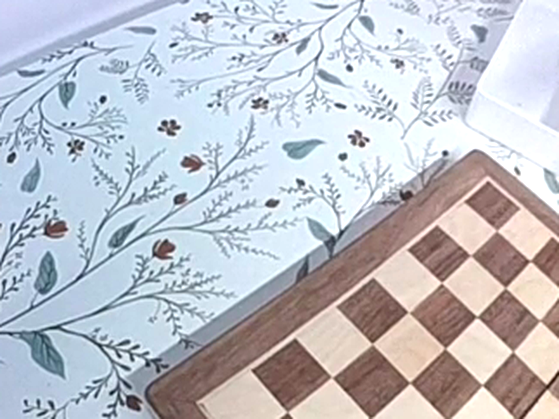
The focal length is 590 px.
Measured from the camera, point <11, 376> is 30cm away.
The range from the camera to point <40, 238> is 36cm.
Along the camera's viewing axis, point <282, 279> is 36cm out.
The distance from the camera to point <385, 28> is 54cm.
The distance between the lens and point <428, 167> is 43cm.
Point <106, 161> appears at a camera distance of 40cm.
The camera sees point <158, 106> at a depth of 44cm.
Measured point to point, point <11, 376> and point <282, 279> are 17cm apart.
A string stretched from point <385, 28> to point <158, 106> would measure 23cm.
